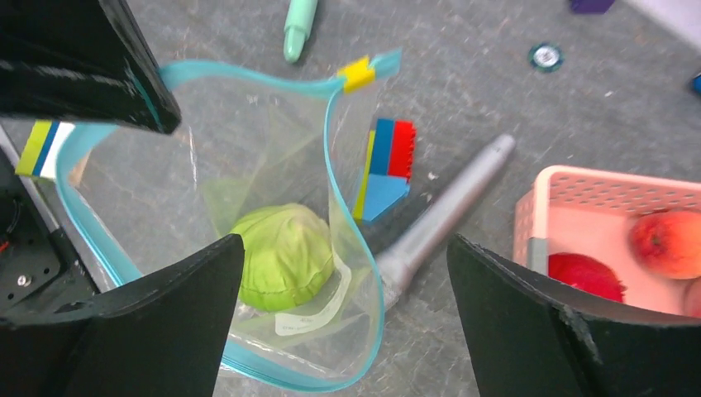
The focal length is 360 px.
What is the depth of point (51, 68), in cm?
13.3
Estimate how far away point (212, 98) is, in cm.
43.2
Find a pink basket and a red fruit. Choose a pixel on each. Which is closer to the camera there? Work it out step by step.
Pink basket: at (583, 204), depth ≈ 35.6 cm
Red fruit: at (665, 231), depth ≈ 31.5 cm
Compare the depths: 31.5 < 35.6
Answer: red fruit
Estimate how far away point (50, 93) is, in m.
0.139
